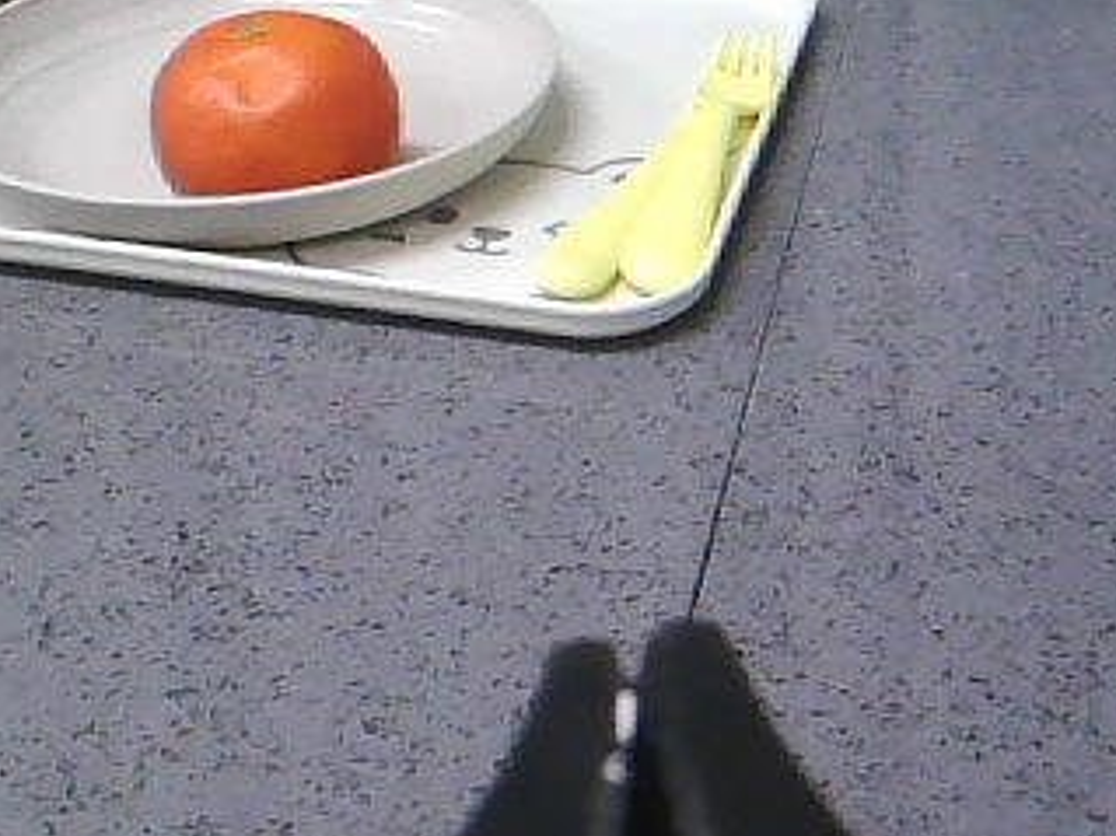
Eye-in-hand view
With the orange at (274, 103) as the goal, is the required motion of the plate at (33, 96) to the left or to the right in the image?
right
Quick check: is the orange at (274, 103) more than 20 centimeters wide?
no
